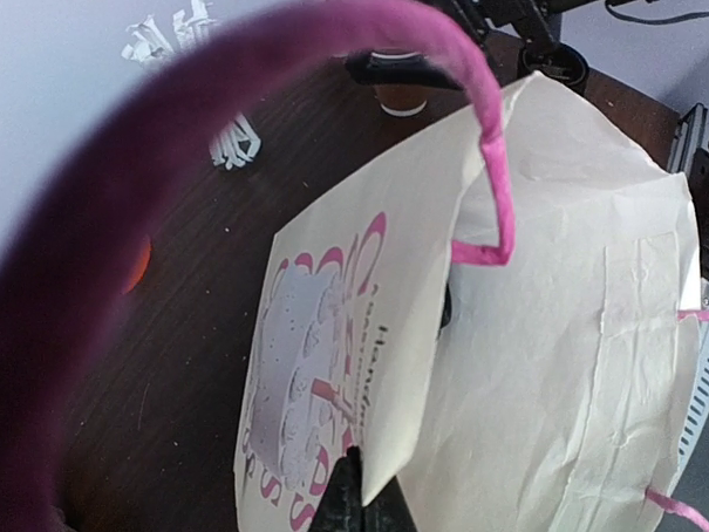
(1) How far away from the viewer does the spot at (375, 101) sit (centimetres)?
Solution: 50.3
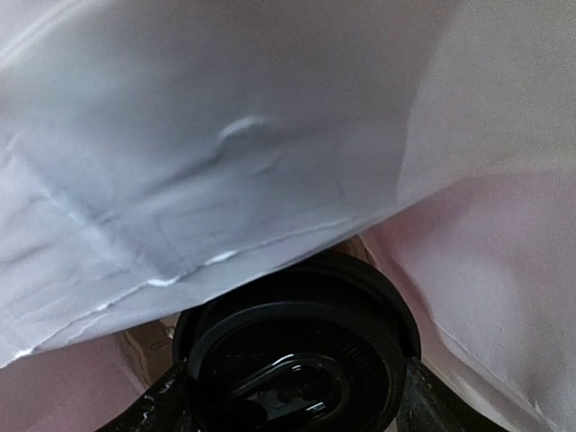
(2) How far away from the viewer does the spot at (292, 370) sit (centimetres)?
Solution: 8.1
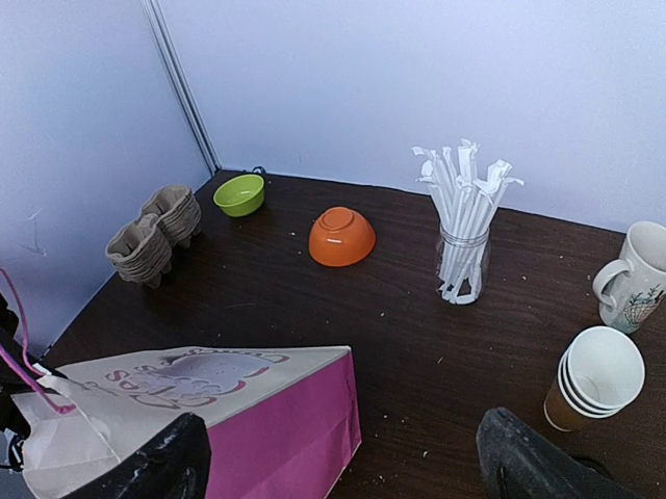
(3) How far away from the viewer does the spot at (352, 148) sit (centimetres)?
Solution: 70.2
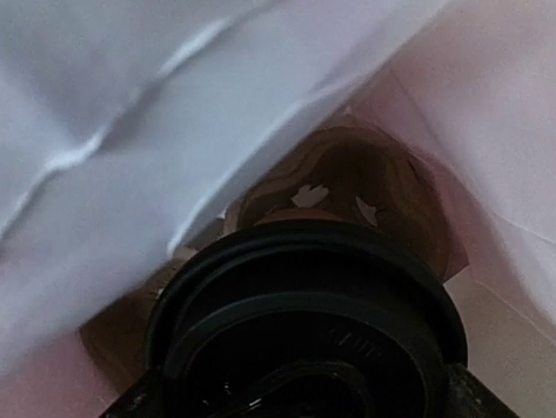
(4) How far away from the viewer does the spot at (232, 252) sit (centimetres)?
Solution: 9.3
